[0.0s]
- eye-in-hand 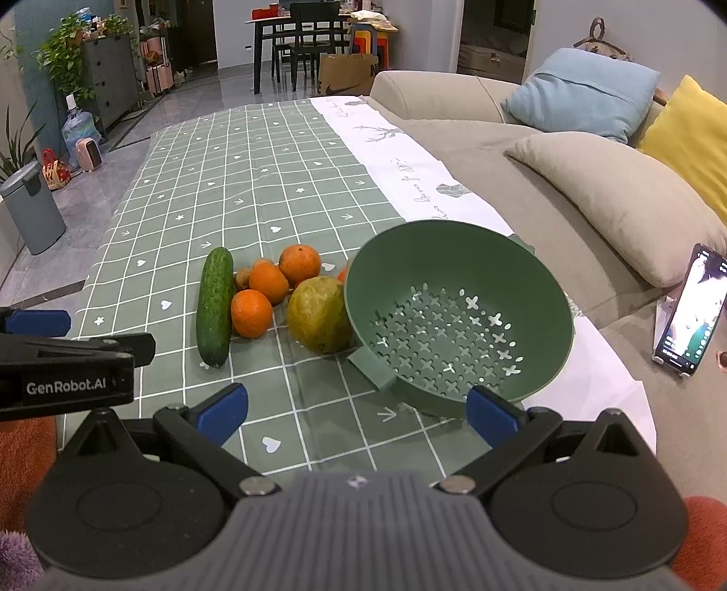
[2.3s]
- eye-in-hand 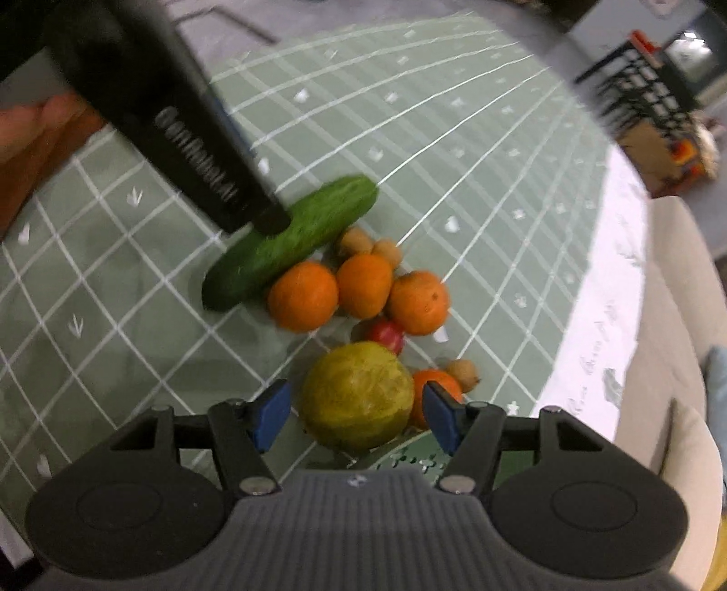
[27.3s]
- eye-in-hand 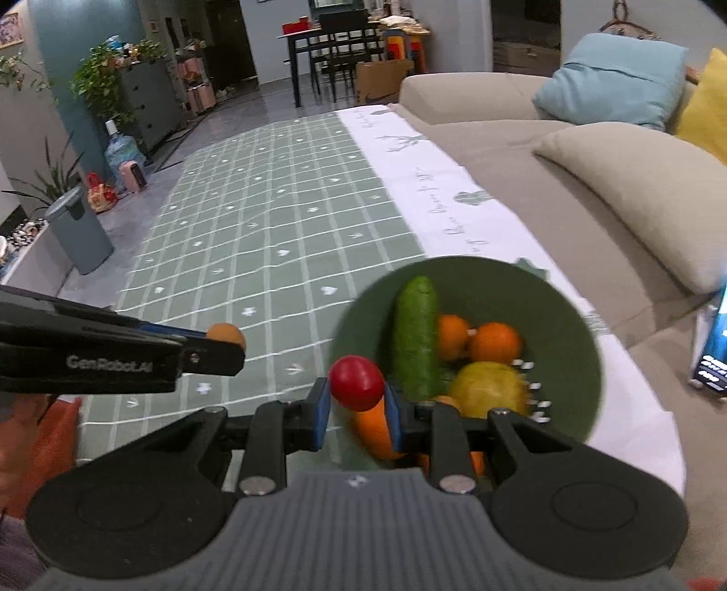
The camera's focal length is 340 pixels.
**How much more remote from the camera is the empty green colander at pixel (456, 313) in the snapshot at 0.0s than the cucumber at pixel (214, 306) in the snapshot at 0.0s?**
Approximately 4.9 cm.

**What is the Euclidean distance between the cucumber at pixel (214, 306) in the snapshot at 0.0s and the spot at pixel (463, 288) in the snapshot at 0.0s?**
Approximately 26.1 cm.

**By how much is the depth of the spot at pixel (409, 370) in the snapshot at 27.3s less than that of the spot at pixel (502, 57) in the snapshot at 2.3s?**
27.2 cm.

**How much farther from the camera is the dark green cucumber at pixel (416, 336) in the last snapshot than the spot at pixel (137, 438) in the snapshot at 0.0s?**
18.3 cm.

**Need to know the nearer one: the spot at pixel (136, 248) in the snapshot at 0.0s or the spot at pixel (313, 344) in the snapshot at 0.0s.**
The spot at pixel (313, 344) in the snapshot at 0.0s.

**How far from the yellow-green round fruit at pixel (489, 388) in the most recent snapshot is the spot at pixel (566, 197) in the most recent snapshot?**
Approximately 42.2 cm.

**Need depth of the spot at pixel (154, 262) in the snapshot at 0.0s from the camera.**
Approximately 40.1 cm.

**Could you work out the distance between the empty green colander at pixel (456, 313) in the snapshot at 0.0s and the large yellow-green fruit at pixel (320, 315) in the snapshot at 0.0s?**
Approximately 15.5 cm.

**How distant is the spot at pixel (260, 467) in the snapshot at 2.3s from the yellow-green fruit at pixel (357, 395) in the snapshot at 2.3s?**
Approximately 11.4 cm.

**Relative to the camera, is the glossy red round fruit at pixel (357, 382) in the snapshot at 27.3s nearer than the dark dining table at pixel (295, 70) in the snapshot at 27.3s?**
Yes.

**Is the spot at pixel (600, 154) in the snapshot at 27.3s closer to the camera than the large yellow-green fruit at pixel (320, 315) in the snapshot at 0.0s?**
No.

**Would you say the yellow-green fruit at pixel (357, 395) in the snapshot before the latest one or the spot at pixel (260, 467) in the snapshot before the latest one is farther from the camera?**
The yellow-green fruit at pixel (357, 395) in the snapshot before the latest one.

